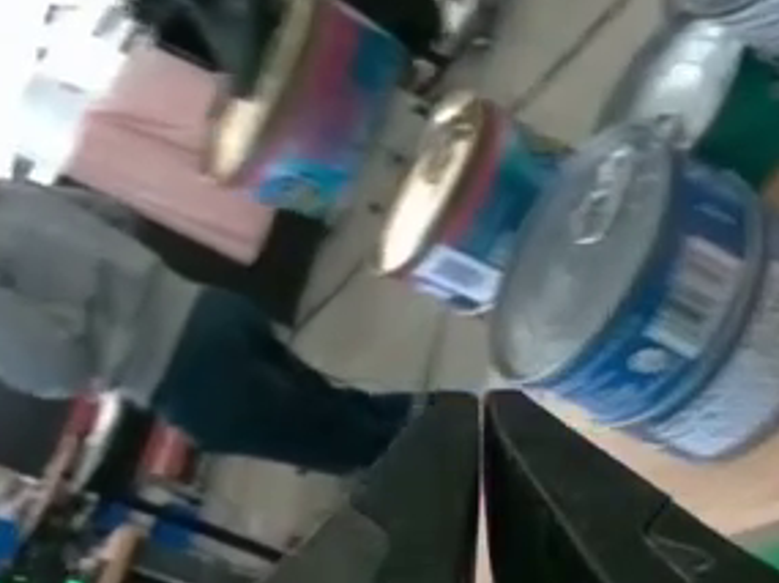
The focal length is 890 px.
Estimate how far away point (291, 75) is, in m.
0.300
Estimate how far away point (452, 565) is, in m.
0.063
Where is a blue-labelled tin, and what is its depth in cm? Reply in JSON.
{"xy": [630, 275], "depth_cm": 22.7}
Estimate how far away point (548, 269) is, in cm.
27.4
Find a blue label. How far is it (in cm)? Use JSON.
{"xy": [649, 354], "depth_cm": 23.1}
